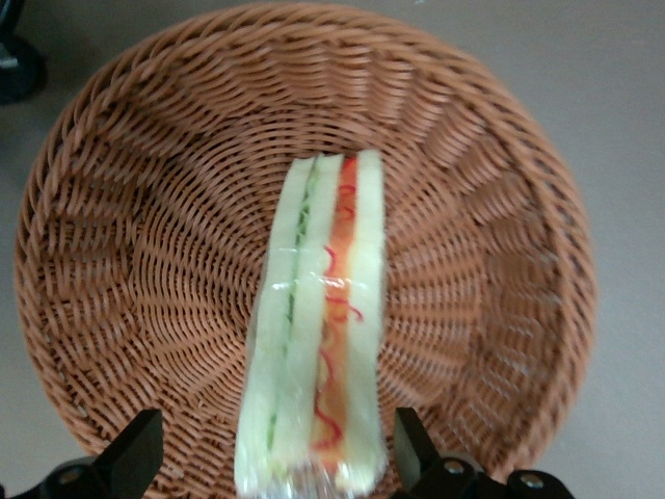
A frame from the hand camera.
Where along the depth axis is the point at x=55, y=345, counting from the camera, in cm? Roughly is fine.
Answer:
The point at x=55, y=345 sits about 22 centimetres away.
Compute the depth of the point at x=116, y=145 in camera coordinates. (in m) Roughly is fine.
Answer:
It's 0.20 metres away.
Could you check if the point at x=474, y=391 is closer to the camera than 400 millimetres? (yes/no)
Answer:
Yes
